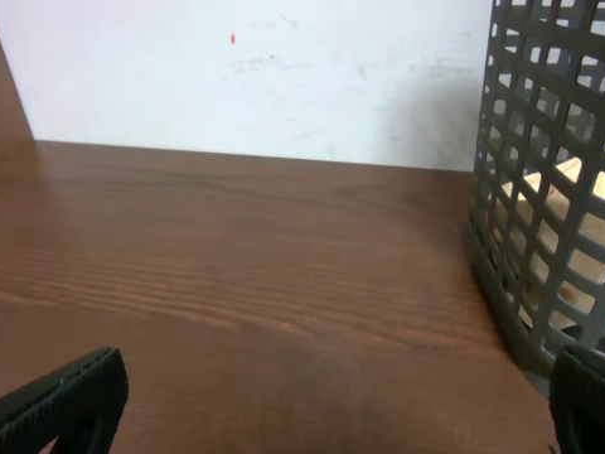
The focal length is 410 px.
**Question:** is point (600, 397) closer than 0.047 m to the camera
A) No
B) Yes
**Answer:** A)

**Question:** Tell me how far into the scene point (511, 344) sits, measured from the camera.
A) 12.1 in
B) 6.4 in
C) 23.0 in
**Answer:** A)

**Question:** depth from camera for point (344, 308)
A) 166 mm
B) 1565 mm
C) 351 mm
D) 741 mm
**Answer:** C)

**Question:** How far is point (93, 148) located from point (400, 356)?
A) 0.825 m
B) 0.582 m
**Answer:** B)

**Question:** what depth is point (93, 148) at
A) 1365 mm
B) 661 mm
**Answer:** B)

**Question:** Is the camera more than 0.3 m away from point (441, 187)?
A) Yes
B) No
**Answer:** A)

